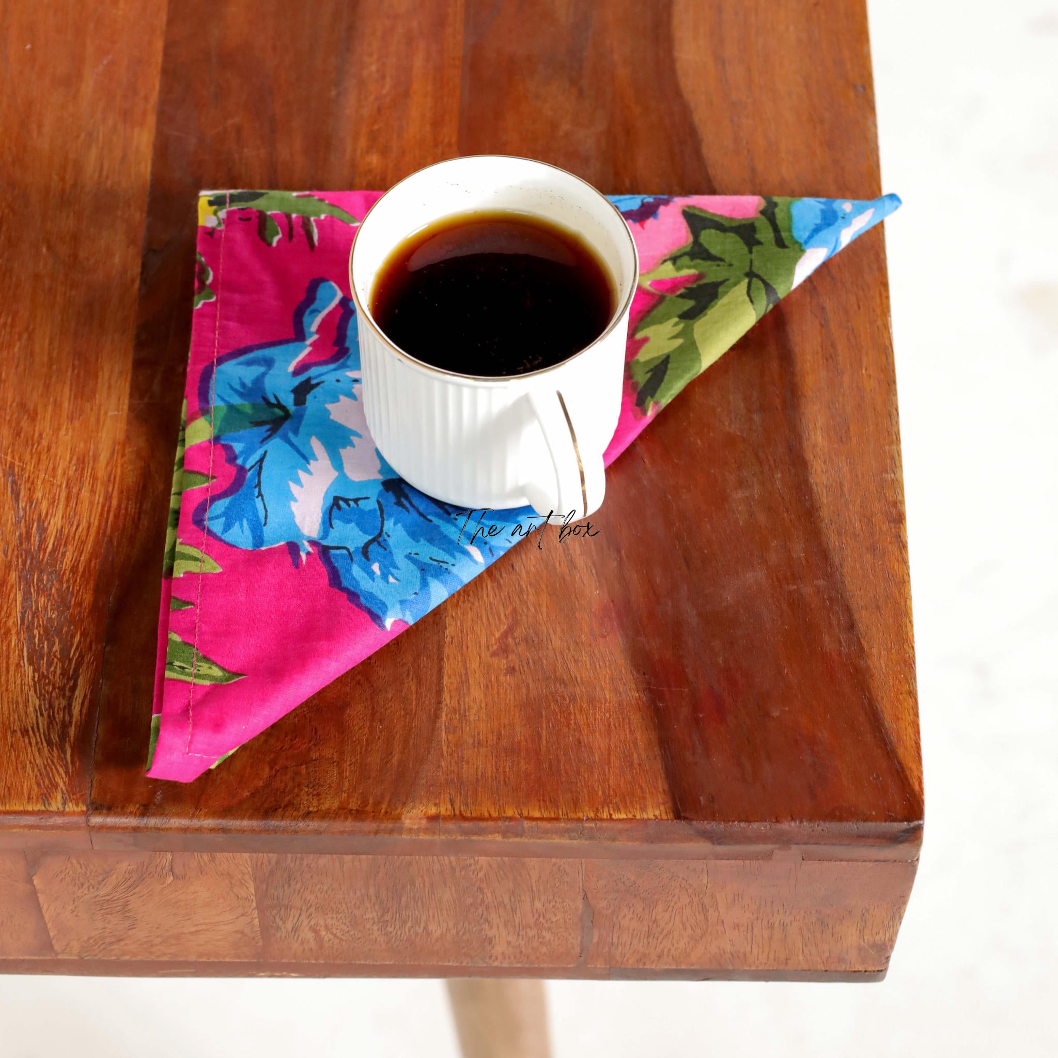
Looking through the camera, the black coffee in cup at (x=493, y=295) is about 53.6 cm away.
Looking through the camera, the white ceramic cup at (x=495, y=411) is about 50.5 cm away.
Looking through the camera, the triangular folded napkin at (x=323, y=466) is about 55.9 cm away.
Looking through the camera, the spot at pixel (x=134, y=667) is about 53.9 cm away.
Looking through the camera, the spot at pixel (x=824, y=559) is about 56.0 cm away.
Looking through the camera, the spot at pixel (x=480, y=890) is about 54.7 cm away.
